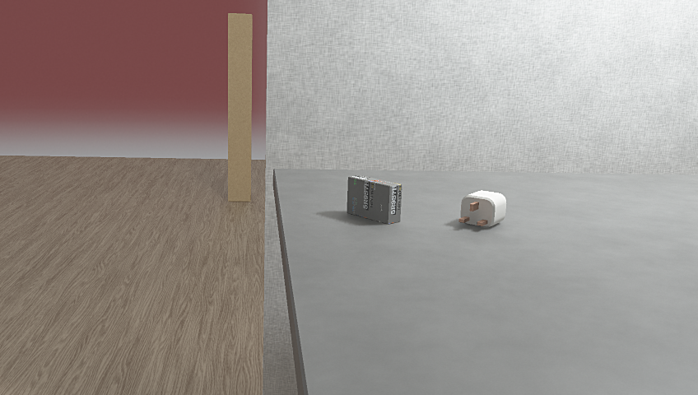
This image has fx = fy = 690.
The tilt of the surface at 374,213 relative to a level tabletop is 90°.
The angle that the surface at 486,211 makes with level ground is 90°.
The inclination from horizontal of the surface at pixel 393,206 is 90°.
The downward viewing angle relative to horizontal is 12°.
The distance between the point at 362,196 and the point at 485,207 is 6 in.
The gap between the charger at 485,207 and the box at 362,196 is 3 in.
